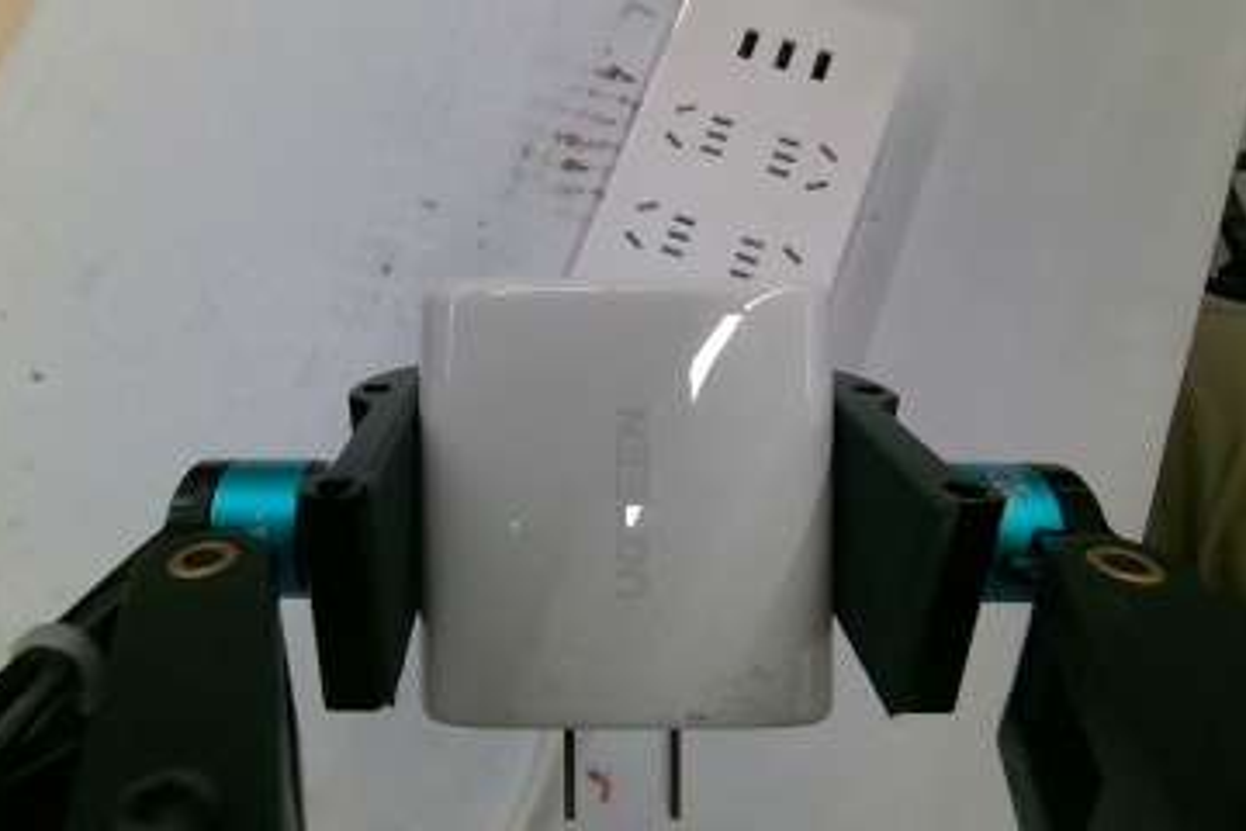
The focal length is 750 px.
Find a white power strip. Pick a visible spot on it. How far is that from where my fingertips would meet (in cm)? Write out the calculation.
Where the fingertips would meet: at (611, 465), depth ≈ 11.4 cm
White power strip: at (742, 171), depth ≈ 27.0 cm
Forward = object depth - fingertip depth = 27.0 - 11.4 = 15.6 cm
Right of the fingertips ≈ 6.1 cm
Down from the fingertips ≈ -9.5 cm
Total distance = √(forward² + right² + down²) = √(15.6² + 6.1² + (-9.5)²) = 19.3 cm
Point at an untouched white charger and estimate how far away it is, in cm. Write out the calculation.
Pixel: (624, 399)
Edges: (427, 505), (828, 505)
Apparent size = 828 - 427 = 401 px
Real size ≈ 4.8 cm
Depth = focal length · real size / apparent size = 750 · 4.8 / 401 = 9.0 cm
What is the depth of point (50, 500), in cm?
29.1
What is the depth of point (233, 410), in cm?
29.4
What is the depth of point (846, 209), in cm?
26.4
